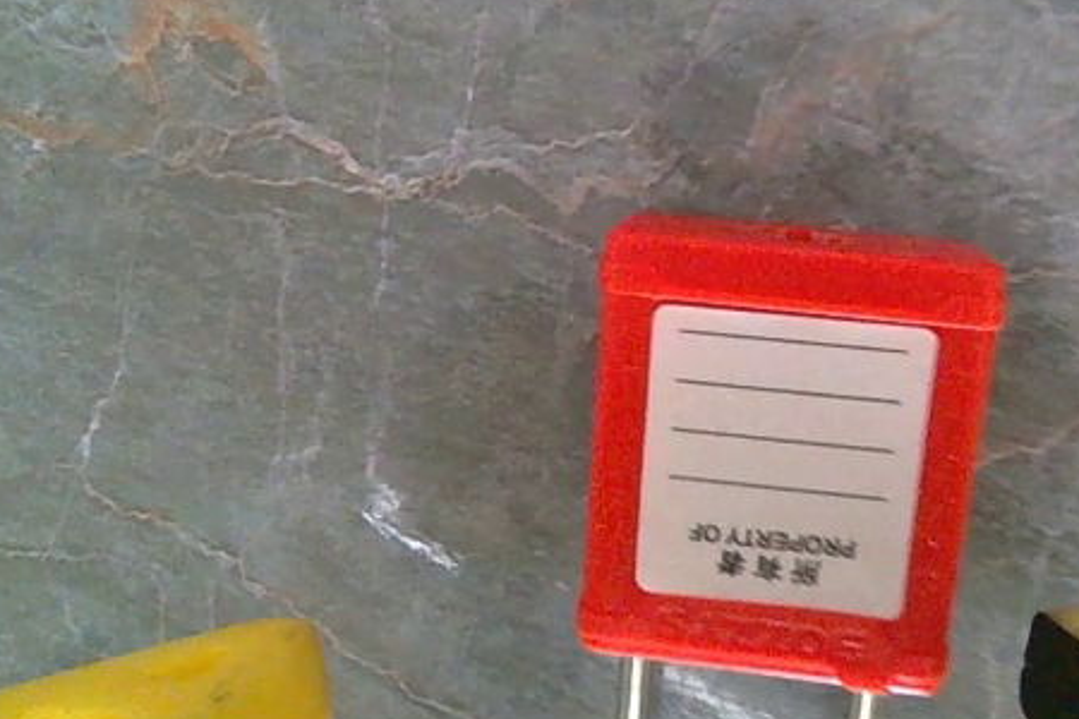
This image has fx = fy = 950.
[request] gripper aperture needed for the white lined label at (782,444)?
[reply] 2.7 cm
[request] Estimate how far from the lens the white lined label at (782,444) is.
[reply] 9.4 cm
